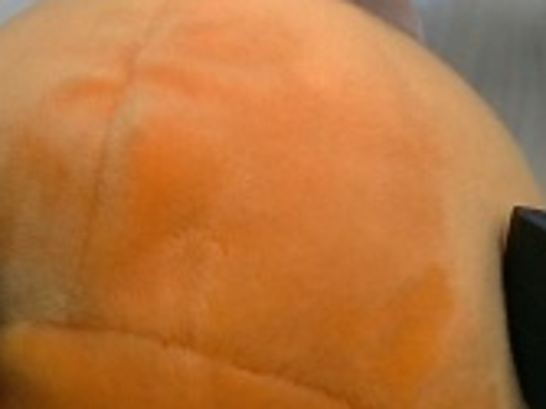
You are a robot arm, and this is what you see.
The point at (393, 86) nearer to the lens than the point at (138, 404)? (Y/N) N
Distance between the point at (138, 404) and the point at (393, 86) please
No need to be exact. It comes to 5 cm.
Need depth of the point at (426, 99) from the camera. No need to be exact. Its depth is about 10 cm.
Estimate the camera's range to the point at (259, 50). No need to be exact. I'd say 10 cm.
